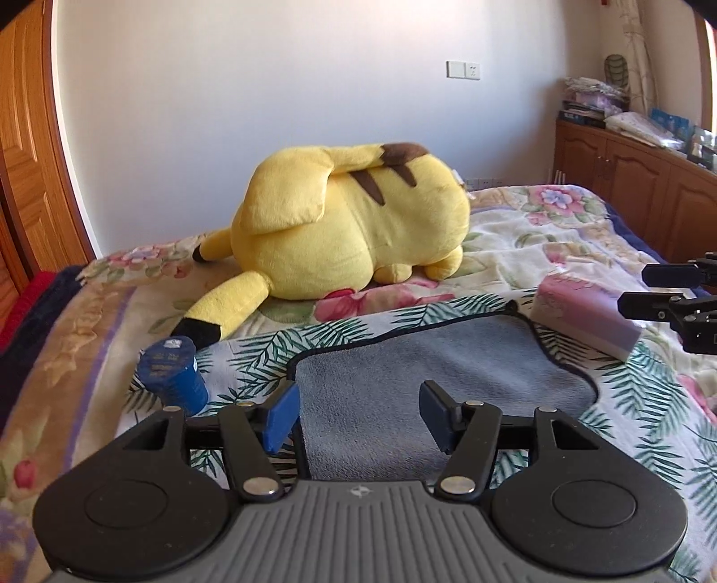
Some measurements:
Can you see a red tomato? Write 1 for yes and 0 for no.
0
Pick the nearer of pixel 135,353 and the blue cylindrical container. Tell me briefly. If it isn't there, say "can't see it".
The blue cylindrical container, I think.
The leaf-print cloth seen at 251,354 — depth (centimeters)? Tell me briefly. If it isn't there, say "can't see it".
Roughly 38.7 centimetres.
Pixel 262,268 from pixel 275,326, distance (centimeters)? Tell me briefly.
I get 8.4 centimetres.
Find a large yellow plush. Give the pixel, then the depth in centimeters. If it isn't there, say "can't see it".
354,224, 47.5 centimetres
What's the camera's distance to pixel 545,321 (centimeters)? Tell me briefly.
Pixel 545,321 sits about 38.9 centimetres away.
